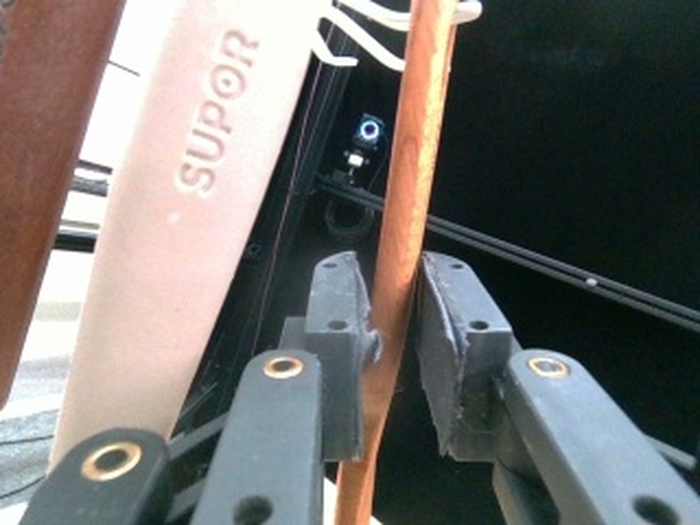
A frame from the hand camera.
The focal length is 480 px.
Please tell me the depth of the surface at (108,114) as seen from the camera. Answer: roughly 1.572 m
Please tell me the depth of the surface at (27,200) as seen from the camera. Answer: roughly 0.084 m
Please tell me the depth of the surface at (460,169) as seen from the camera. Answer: roughly 1.285 m
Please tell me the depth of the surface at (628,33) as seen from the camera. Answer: roughly 1.076 m
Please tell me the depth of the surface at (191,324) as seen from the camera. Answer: roughly 0.075 m
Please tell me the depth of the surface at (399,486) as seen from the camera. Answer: roughly 1.326 m
